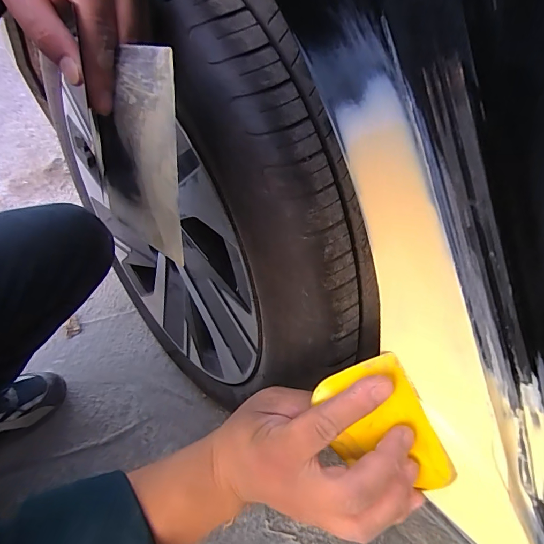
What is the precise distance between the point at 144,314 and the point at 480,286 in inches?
27.21

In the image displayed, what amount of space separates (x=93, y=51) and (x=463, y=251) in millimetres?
245

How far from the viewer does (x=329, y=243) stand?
0.979ft

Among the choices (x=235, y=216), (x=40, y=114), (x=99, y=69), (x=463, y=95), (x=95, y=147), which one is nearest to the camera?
(x=463, y=95)

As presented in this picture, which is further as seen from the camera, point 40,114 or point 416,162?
point 40,114

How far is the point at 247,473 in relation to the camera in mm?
258

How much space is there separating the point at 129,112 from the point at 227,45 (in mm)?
87

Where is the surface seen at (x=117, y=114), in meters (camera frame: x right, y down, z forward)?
(-0.109, -0.110, 0.267)

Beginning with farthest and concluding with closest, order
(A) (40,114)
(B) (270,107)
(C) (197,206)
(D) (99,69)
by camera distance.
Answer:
(A) (40,114), (C) (197,206), (B) (270,107), (D) (99,69)

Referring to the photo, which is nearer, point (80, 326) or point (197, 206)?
point (197, 206)

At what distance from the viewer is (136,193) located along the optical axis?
288mm

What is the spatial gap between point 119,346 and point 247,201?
62.7 centimetres

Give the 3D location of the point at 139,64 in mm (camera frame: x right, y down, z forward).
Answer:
(-85, -133, 244)

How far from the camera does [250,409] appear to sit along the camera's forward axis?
28.1 cm

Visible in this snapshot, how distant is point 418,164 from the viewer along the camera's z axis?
0.551 ft

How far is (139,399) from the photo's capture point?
71.9 cm

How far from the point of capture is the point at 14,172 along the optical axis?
135.7cm

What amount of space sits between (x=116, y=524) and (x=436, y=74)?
33.5 centimetres

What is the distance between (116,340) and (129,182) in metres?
0.611

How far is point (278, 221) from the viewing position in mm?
292

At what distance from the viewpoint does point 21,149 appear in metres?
1.476

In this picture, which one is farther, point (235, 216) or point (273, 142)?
point (235, 216)

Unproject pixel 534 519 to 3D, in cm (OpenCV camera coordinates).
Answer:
(16.2, 15.2, 23.4)
